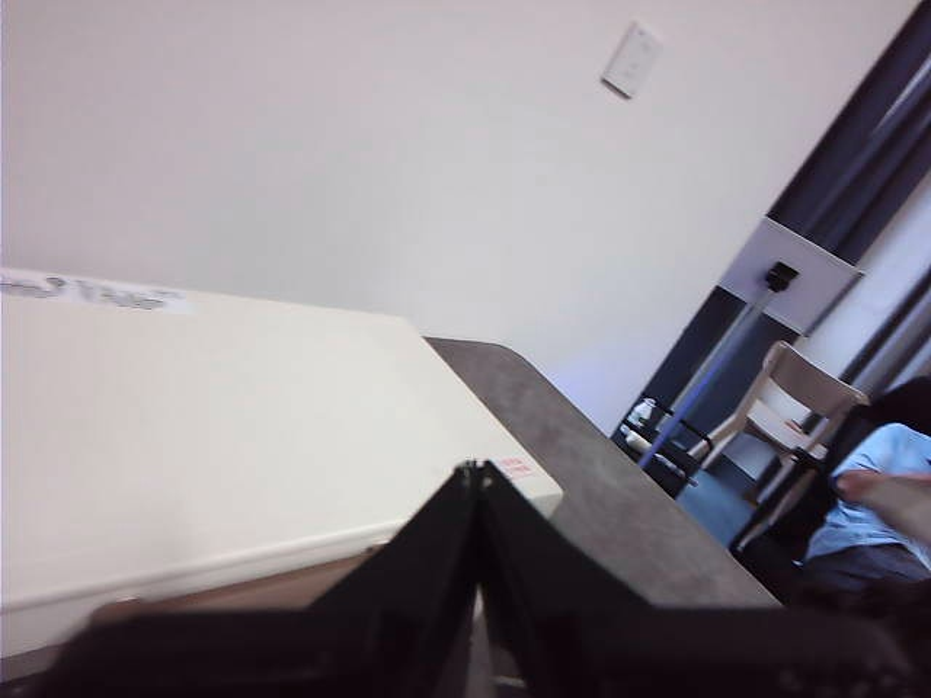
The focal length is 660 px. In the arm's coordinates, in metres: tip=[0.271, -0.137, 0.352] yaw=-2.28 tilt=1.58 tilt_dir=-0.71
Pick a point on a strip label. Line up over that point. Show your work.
Strip label: pixel (101, 293)
Where the gripper would land: below the image
Offset right in the image ≈ -0.167 m
Offset up in the image ≈ 0.232 m
Image right, in the arm's axes = (cos(yaw), sin(yaw)) = (cos(-2.28), sin(-2.28)) = (-0.651, -0.759)
Image up, in the arm's axes = (-sin(yaw), cos(yaw)) = (0.759, -0.651)
Move = offset right × image right + offset up × image up = -0.167 × (-0.651, -0.759) + 0.232 × (0.759, -0.651) = (0.285, -0.024) m
Goal = tip + move = (0.271, -0.137) + (0.285, -0.024) = (0.556, -0.161) m
Distance to move = √(0.285² + (-0.024)²) = 0.286 m
Lined up already (within 0.02 m)? 0.286 ≥ 0.02, so no
